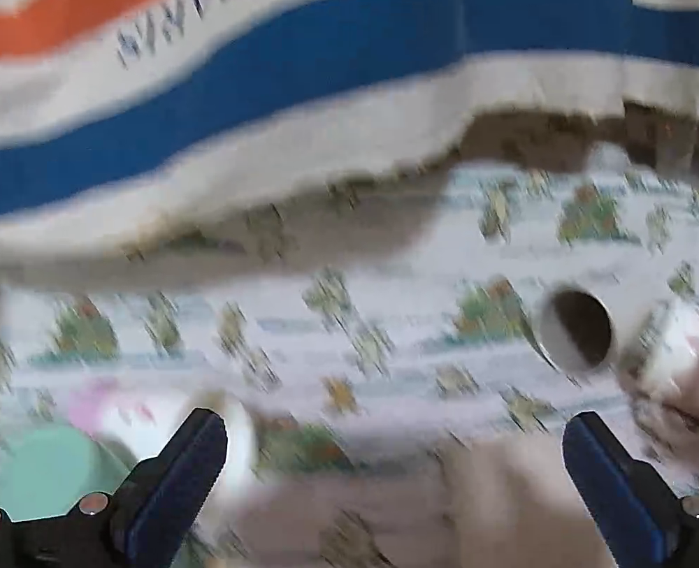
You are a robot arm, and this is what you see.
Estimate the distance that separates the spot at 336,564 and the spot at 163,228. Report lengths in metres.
That's roughly 0.228 m.
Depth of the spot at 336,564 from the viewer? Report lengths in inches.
Maybe 7.8 in.
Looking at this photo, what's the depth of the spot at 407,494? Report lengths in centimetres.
That's 23.9 cm.
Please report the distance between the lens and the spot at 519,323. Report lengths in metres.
The depth is 0.389 m.
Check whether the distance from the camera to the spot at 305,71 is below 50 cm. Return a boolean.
true
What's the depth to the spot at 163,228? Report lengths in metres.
Estimated at 0.262 m.
